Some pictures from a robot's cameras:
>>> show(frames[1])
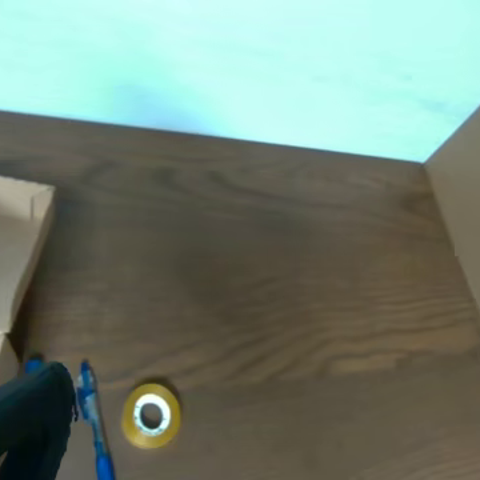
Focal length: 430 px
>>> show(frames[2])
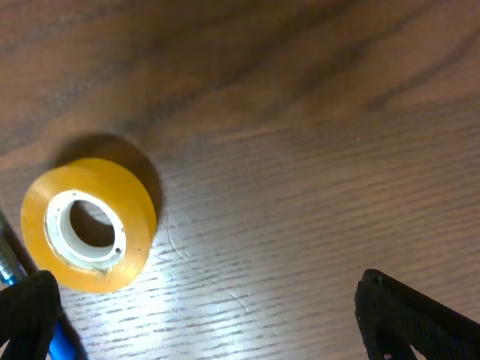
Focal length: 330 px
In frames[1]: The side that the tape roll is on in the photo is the left.
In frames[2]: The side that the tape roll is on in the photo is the left.
